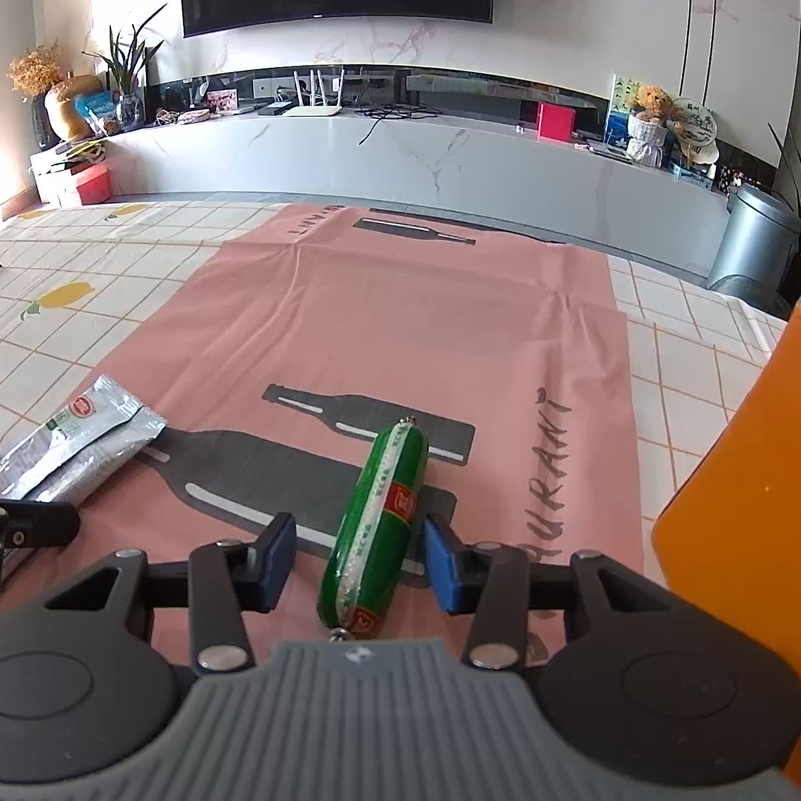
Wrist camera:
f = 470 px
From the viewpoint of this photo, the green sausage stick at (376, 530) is 132 mm away.
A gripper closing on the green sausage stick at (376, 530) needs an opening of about 21 mm.
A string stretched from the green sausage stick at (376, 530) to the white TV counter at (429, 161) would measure 1518 mm.
